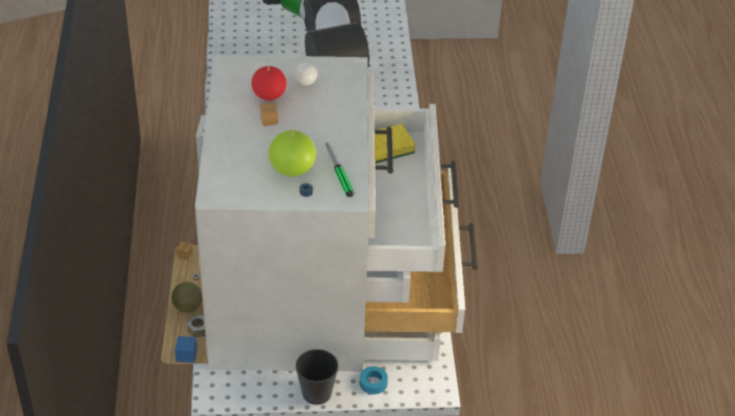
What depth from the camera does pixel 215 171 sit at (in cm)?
239.5

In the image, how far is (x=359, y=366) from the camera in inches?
102.93

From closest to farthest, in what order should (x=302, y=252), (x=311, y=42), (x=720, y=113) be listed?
1. (x=302, y=252)
2. (x=311, y=42)
3. (x=720, y=113)

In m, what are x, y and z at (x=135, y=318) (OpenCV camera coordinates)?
(-0.671, 0.320, 3.905)

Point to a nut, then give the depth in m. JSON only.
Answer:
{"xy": [195, 322], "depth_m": 2.692}

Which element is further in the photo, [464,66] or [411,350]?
[464,66]

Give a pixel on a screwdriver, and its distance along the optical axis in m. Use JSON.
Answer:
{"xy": [341, 174], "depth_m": 2.375}

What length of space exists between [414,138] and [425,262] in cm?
37.0

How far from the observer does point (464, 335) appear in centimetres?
389.2

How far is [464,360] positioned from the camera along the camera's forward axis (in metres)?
3.826

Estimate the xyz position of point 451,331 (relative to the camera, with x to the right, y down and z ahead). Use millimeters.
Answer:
(160, 236, 2577)

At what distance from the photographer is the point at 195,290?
2.691 metres

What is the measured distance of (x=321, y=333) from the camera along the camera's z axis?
2547mm

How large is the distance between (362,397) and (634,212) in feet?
6.363

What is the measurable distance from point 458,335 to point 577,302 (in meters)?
0.387

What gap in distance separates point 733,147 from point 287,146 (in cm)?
258.5

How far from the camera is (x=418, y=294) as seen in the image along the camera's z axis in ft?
8.675

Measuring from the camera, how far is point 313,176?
7.847ft

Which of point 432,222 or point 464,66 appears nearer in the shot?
point 432,222
